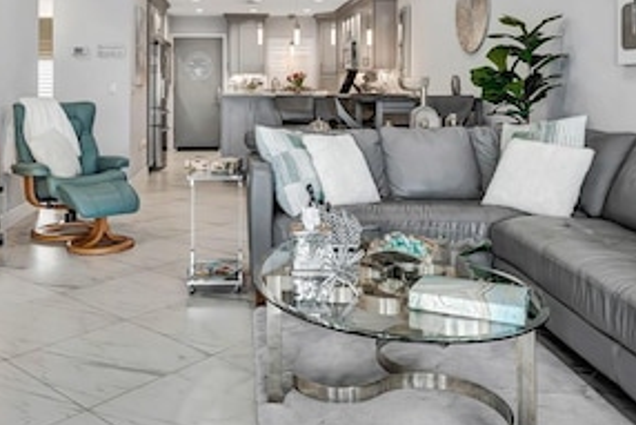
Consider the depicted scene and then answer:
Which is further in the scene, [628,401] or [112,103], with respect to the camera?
[112,103]

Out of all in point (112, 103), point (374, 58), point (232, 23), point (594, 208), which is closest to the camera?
point (594, 208)

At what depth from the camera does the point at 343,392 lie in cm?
232

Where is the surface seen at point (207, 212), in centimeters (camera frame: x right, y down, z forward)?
(-100, -2, 609)

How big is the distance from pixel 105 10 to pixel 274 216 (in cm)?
407

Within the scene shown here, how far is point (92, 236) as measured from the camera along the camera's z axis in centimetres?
458

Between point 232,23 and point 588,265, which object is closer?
point 588,265

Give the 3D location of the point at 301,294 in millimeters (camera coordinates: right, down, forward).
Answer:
(-65, 254, 2266)

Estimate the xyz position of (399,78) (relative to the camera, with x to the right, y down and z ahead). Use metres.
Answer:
(0.93, -1.60, 8.06)

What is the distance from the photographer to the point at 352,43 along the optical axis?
32.1 feet

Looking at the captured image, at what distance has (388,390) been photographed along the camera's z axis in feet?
7.57

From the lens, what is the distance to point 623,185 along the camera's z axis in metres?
3.45

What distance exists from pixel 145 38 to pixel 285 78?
13.7 feet

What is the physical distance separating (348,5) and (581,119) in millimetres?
6512

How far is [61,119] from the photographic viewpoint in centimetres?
483

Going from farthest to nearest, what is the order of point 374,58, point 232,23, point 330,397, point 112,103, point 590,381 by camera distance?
point 232,23 → point 374,58 → point 112,103 → point 590,381 → point 330,397

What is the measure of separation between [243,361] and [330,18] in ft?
30.0

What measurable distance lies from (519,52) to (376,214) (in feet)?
5.65

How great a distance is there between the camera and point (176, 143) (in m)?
12.1

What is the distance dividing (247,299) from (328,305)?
59.6 inches

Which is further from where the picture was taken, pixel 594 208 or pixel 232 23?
pixel 232 23

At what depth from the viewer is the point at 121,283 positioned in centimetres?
383

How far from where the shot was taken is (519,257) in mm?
3204
